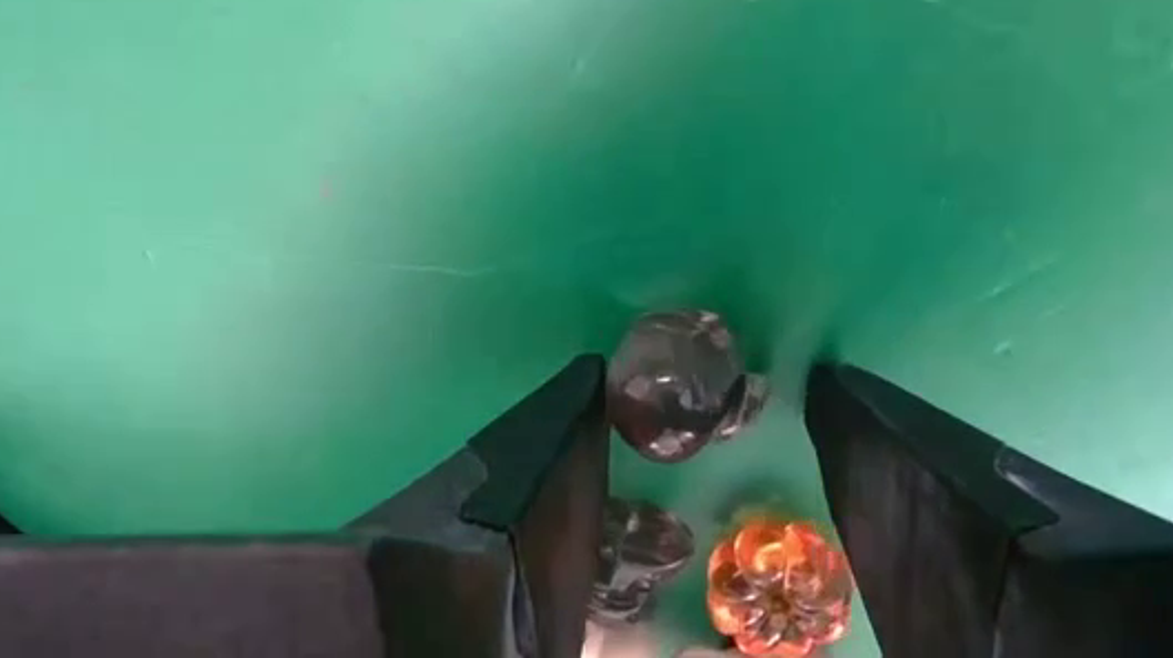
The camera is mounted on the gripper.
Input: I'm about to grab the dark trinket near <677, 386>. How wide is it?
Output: 19 millimeters or so.
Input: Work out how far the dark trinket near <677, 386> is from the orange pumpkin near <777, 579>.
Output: I'd say 42 millimeters.
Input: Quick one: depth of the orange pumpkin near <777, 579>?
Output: Maybe 112 millimeters.
